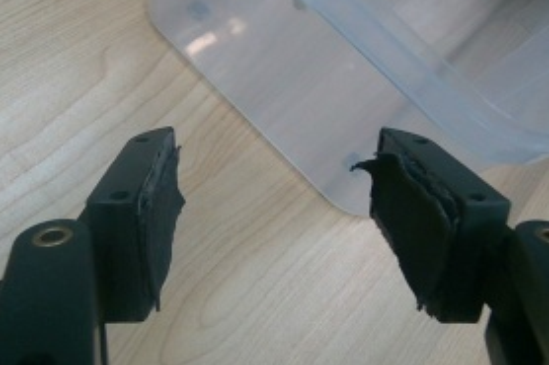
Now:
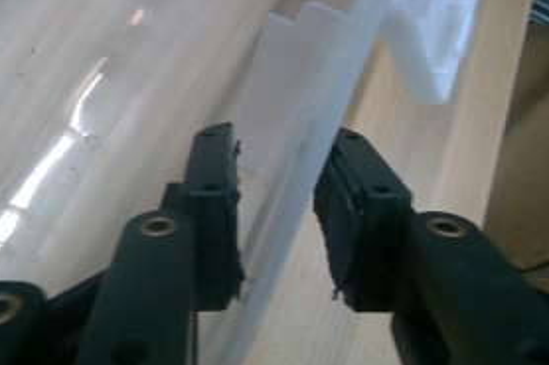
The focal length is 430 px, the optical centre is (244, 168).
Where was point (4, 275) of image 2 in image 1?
[281, 125]
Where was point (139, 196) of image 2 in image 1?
[371, 112]
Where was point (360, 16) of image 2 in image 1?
out of view
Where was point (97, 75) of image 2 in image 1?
hidden
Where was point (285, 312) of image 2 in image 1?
hidden
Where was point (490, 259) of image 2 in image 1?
on the gripper
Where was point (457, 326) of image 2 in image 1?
on the gripper
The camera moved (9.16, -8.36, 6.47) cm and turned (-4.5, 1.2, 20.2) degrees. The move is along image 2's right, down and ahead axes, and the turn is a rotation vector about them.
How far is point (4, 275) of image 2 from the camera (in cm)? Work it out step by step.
Match in image 1: (281, 125)
Lens distortion: small
Without the rotation = (281, 125) rotated by (4.5, -1.2, -20.2) degrees = (249, 83)
Shift in x = 249 - 4 = 245 px
Pixels from centre = 249 - 244 = 5 px
Depth = (focal length × move right - pixels from centre × move ahead) / shift = (430 × 9.16 - 5 × 6.47) / 245 = (3938.8 - 32.35) / 245 = 3906.45 / 245 = 15.9 cm
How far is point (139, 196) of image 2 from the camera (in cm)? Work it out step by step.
Match in image 1: (371, 112)
Lens distortion: small
Without the rotation = (371, 112) rotated by (4.5, -1.2, -20.2) degrees = (330, 39)
Shift in x = 330 - 139 = 191 px
Pixels from centre = 330 - 244 = 86 px
Depth = (focal length × move right - pixels from centre × move ahead) / shift = (430 × 9.16 - 86 × 6.47) / 191 = (3938.8 - 556.42) / 191 = 3382.38 / 191 = 17.7 cm
